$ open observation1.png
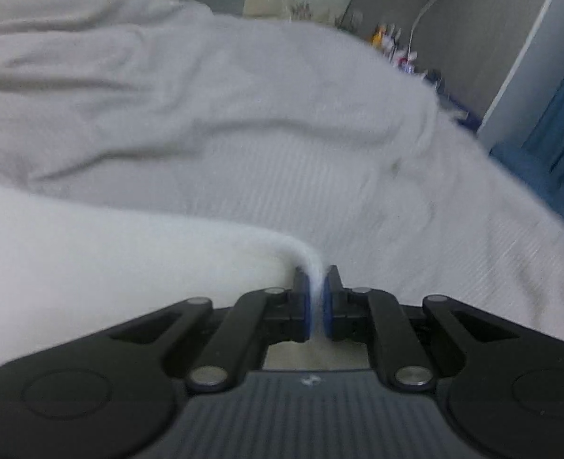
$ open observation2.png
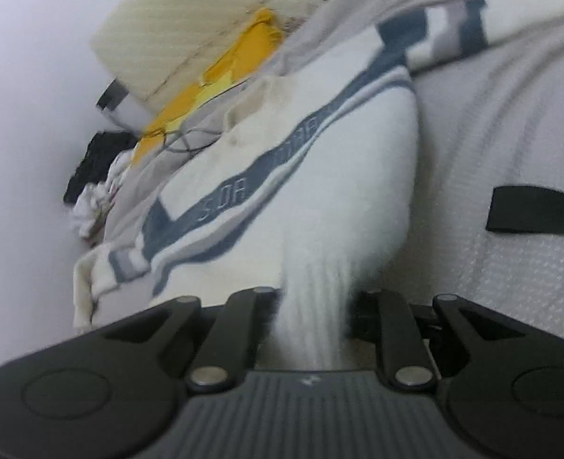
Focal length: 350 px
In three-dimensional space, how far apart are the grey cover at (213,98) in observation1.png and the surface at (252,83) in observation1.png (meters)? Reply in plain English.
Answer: 0.065 m
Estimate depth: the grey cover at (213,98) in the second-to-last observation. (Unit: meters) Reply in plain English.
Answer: I'd say 0.316 m.
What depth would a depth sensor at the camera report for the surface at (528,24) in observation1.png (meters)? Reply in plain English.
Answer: About 0.791 m from the camera.
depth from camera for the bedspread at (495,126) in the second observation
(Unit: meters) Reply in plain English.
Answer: It's 0.256 m away.
